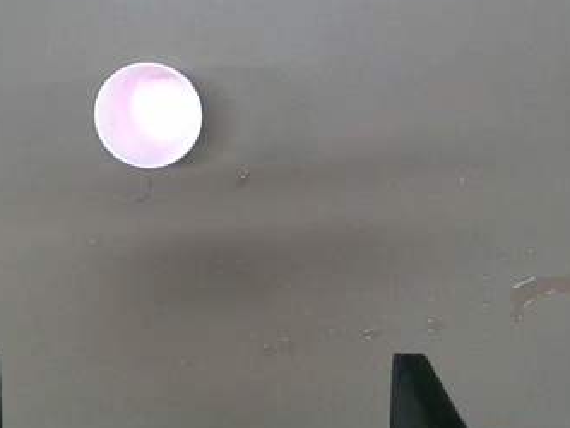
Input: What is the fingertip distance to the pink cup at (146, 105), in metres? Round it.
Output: roughly 0.39 metres
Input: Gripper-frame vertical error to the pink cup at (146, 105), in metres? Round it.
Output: 0.04 metres up
